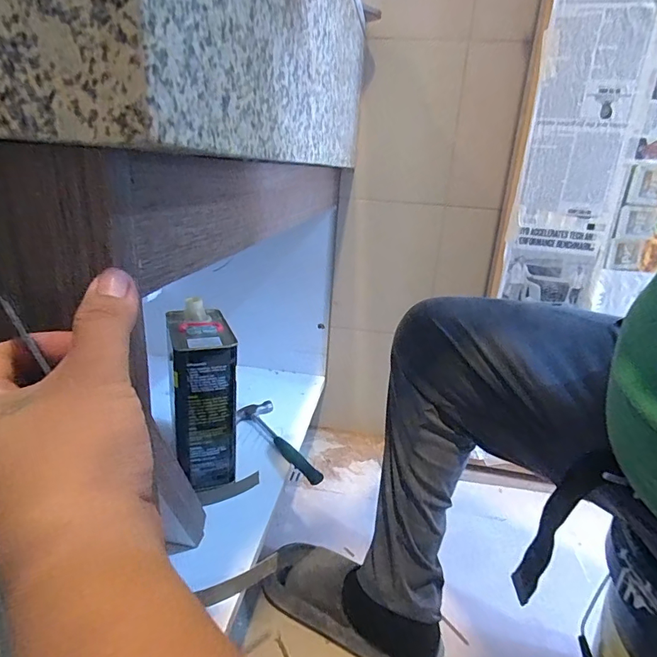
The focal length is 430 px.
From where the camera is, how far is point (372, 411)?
117.3cm

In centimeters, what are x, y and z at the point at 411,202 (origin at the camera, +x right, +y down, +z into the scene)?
(18.2, -27.7, 94.9)

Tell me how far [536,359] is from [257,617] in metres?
0.56

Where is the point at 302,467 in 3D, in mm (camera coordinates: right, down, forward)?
(-45, 239, 745)

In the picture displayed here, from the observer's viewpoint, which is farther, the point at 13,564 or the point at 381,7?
the point at 381,7

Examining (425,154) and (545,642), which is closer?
(545,642)

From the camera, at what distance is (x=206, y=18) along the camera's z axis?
0.21 m

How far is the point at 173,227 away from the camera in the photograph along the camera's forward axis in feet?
0.86

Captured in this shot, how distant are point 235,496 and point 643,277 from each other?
31.74 inches

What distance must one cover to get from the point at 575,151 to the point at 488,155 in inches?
7.31

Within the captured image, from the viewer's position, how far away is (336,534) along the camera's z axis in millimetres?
828

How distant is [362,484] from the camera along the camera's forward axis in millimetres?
968

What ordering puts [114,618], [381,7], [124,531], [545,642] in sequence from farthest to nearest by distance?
[381,7] > [545,642] > [124,531] > [114,618]

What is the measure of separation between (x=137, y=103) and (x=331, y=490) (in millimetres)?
900

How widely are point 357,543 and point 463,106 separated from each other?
0.88 metres

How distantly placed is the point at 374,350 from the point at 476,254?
333mm

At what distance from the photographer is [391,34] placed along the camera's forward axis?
2.756 feet

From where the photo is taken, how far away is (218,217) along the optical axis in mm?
325

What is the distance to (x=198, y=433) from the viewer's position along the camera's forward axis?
0.63m

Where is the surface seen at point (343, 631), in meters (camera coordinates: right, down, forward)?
(0.022, 0.435, 0.620)

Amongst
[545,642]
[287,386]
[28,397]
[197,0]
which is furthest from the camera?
[287,386]

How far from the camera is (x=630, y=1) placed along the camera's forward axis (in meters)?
0.66

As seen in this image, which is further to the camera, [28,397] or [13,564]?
[28,397]
